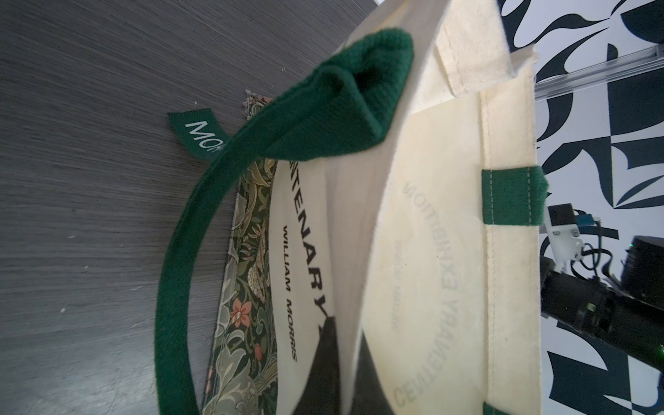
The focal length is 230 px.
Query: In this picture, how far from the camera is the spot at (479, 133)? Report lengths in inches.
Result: 7.0
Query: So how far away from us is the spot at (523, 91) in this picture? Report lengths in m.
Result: 0.158
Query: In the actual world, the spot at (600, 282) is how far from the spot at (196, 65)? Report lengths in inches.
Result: 19.1
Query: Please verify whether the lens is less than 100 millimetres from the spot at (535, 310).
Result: no
